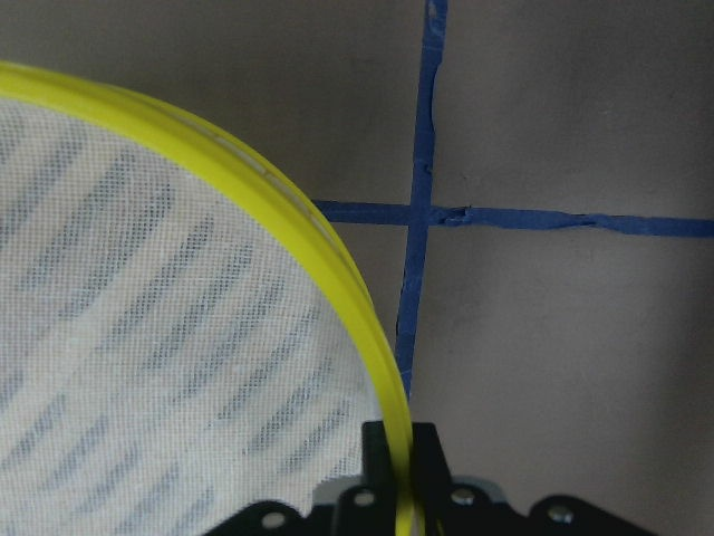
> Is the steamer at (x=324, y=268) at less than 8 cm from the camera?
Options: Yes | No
No
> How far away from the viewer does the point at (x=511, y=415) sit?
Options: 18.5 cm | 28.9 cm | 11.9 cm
28.9 cm
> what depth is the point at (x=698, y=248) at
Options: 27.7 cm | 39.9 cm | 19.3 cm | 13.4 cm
27.7 cm
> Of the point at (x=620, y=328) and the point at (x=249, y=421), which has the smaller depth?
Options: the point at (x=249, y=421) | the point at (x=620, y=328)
the point at (x=249, y=421)
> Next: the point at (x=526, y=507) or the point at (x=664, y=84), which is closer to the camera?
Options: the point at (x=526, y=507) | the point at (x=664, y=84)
the point at (x=664, y=84)
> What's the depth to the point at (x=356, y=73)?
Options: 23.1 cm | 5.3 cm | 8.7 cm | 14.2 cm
23.1 cm
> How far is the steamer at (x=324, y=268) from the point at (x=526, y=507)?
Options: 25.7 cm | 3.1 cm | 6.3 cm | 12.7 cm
25.7 cm
